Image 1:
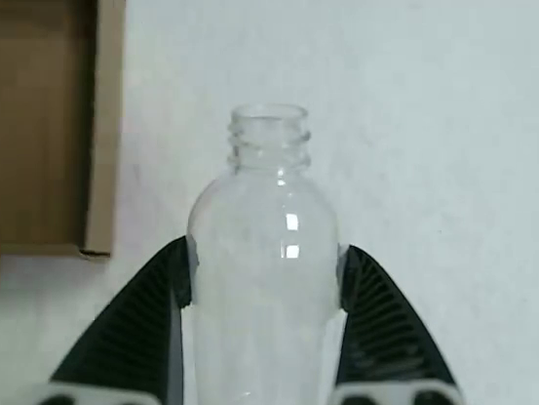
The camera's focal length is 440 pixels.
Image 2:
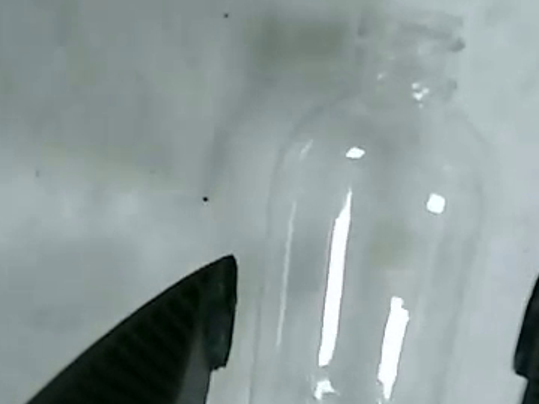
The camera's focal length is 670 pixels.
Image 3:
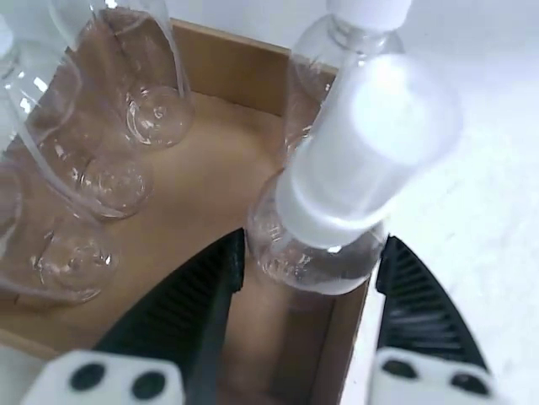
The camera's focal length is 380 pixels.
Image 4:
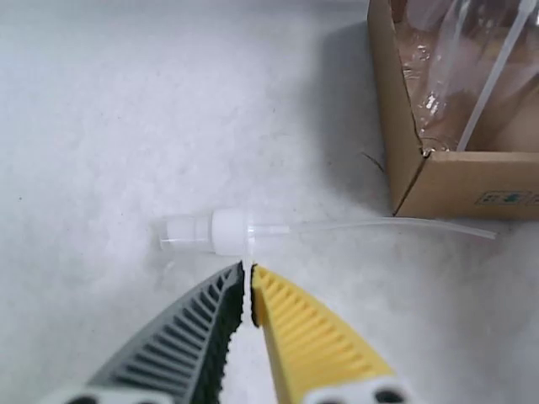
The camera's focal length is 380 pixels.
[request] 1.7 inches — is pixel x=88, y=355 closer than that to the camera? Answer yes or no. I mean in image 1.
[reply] No
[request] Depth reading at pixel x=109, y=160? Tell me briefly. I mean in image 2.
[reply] Roughly 5.5 inches from the viewpoint.
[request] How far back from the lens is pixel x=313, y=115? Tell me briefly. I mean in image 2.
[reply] Estimated at 5.6 inches.
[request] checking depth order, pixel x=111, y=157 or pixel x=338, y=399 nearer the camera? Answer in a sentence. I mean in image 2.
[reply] Pixel x=111, y=157 is nearer the lens.
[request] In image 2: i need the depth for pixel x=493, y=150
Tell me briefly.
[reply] Looks like 6.0 inches.
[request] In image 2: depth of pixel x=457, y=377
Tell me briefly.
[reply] 6.7 inches or so.
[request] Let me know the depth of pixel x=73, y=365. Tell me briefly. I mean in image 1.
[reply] Estimated at 3.3 inches.
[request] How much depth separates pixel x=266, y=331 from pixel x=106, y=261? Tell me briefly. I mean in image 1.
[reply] Roughly 4.9 inches farther from the camera.
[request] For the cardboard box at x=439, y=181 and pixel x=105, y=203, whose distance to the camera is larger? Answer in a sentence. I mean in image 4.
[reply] My answer is pixel x=105, y=203.
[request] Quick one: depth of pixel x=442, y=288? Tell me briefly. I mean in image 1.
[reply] Estimated at 10.4 inches.
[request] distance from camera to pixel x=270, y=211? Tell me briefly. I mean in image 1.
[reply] Depth: 4.9 inches.
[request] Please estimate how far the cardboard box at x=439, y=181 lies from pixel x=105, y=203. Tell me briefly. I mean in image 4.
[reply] Around 6.5 inches.
